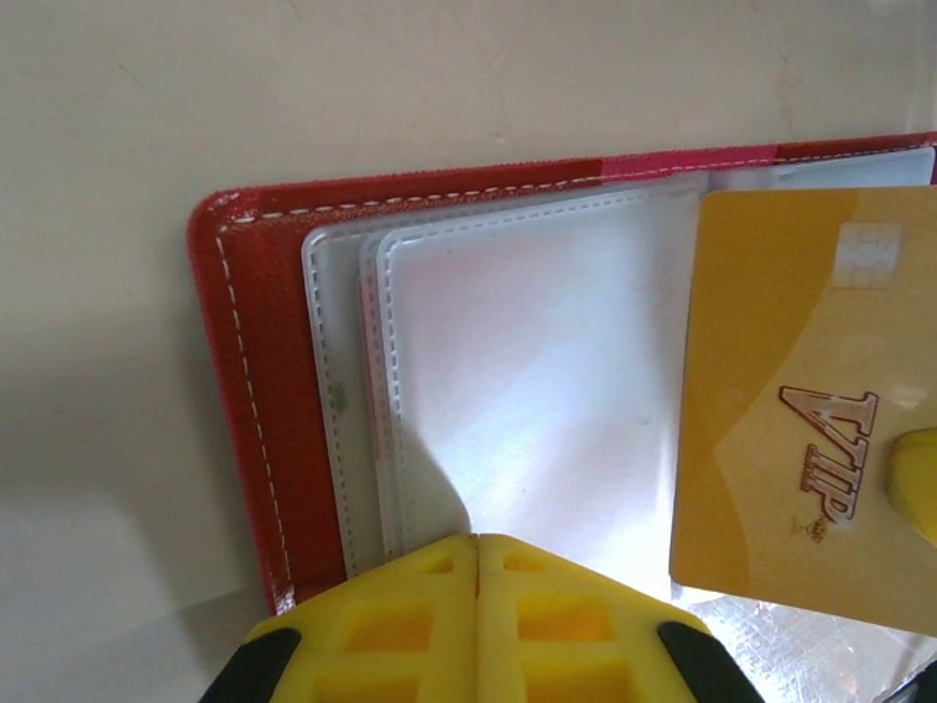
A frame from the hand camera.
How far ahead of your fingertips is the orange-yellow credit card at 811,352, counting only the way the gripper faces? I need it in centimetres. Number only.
2.0
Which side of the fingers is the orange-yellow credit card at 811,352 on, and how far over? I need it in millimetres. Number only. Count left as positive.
-57
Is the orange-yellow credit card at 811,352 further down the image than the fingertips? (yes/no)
no
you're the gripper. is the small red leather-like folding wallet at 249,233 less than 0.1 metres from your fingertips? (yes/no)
yes
